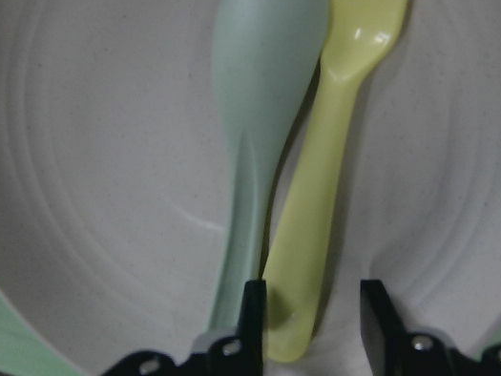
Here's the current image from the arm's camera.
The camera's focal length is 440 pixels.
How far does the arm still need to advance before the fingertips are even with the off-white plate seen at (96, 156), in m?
0.010 m
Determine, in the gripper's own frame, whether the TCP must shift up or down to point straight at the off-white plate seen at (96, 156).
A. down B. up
B.
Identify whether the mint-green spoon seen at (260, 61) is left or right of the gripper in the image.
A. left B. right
A.
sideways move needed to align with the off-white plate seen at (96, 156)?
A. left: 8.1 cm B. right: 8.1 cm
A.
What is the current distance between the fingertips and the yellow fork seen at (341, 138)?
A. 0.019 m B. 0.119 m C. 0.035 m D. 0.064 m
D.
